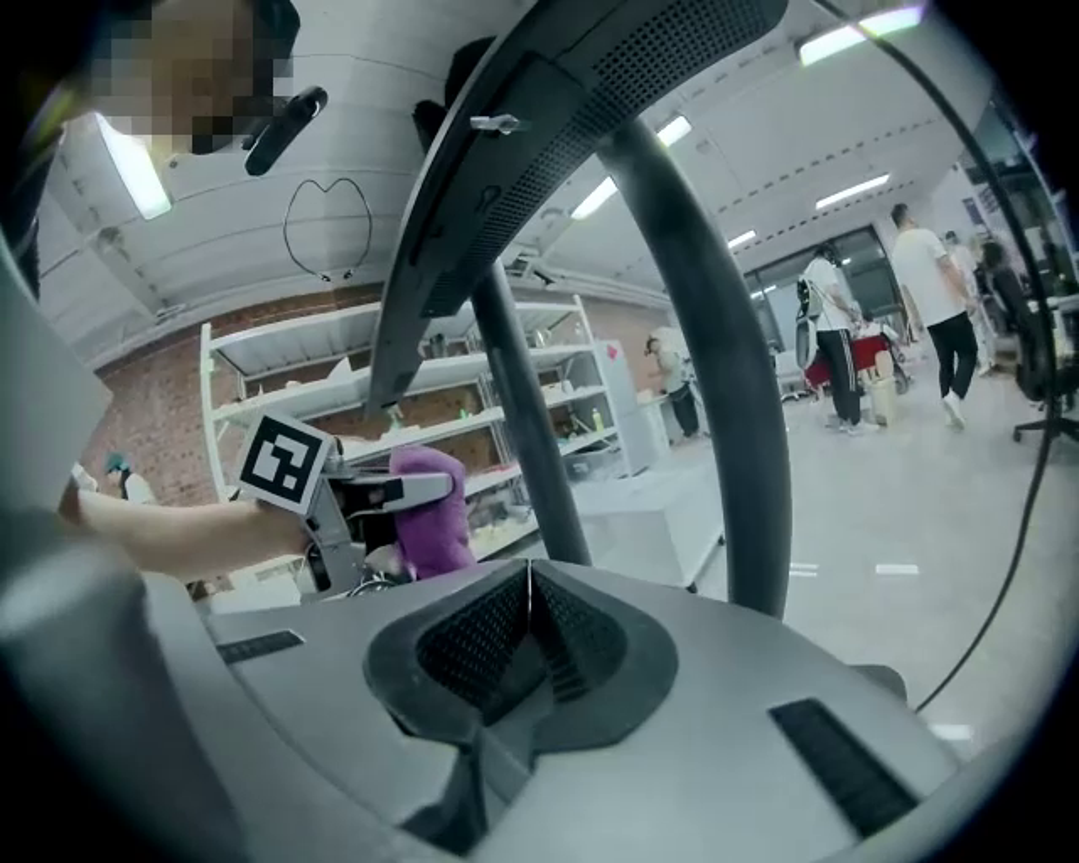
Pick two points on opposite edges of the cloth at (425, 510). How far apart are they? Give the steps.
Actual span: about 7.1 cm
Endpoints: (395, 514), (464, 507)
Apparent span = sqrt((464 - 395)^2 + (514 - 507)^2) = 69 px
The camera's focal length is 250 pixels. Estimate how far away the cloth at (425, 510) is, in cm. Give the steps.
Distance from the camera = focal length * actual span / apparent span = 250 * 7.1 / 69 = 25.7 cm
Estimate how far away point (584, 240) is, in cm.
281.4
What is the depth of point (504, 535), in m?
1.74
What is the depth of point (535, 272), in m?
2.44
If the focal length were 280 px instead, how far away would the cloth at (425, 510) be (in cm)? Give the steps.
Distance from the camera = focal length * actual span / apparent span = 280 * 7.1 / 69 = 28.8 cm
